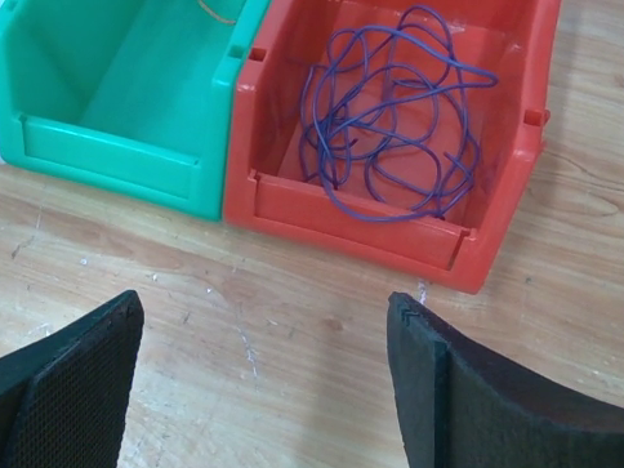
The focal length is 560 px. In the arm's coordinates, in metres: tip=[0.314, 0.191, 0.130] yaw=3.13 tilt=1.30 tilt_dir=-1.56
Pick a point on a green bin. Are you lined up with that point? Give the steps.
Green bin: pixel (116, 62)
Where the gripper would land if it went straight down: (293, 382)
Gap right in the image ≈ -0.106 m
Gap up in the image ≈ 0.188 m
Image right, in the arm's axes = (cos(yaw), sin(yaw)) = (cos(3.13), sin(3.13)) = (-1.000, 0.012)
Image up, in the arm's axes = (-sin(yaw), cos(yaw)) = (-0.012, -1.000)
Move = gap right × image right + gap up × image up = -0.106 × (-1.000, 0.012) + 0.188 × (-0.012, -1.000) = (0.104, -0.189) m
Goal = tip + move = (0.314, 0.191) + (0.104, -0.189) = (0.418, 0.002) m
Length of the move = √(0.104² + (-0.189)²) = 0.216 m
Lined up (within 0.02 m)? 0.216 ≥ 0.02, so no
